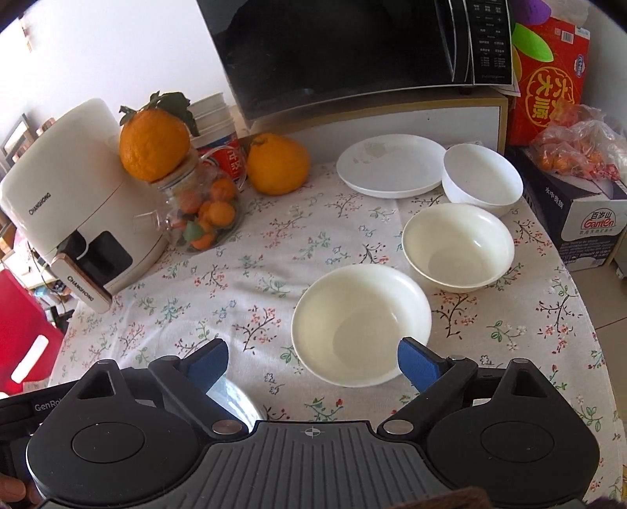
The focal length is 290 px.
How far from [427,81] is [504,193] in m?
0.201

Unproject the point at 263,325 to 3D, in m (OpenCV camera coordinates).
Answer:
(-0.053, 0.057, 0.303)

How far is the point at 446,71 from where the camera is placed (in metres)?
0.329

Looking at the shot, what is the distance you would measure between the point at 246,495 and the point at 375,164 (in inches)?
18.34

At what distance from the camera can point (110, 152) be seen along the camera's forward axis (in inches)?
12.91

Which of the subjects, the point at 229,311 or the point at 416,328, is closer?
the point at 416,328

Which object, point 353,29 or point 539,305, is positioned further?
point 353,29

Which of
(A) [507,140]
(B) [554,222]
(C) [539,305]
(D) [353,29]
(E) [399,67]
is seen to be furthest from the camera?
(A) [507,140]

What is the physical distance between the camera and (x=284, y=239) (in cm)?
38.2

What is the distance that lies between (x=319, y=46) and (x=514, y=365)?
430 millimetres

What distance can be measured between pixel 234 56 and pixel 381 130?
0.272 meters

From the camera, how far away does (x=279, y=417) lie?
234mm

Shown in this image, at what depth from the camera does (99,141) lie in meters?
0.308

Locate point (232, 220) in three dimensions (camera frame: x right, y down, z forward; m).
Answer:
(-0.117, -0.074, 0.406)

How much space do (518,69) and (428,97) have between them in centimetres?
19.7

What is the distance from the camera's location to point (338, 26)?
29.7 centimetres

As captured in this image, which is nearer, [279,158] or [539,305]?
[539,305]

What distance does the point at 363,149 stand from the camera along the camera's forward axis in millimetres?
454

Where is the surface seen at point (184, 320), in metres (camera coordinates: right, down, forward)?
(-0.159, 0.061, 0.334)

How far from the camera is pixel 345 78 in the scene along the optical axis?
0.358 metres

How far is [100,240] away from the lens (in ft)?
1.128

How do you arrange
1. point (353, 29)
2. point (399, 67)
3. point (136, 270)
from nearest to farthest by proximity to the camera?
point (353, 29), point (399, 67), point (136, 270)

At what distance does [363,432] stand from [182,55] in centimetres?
72.7
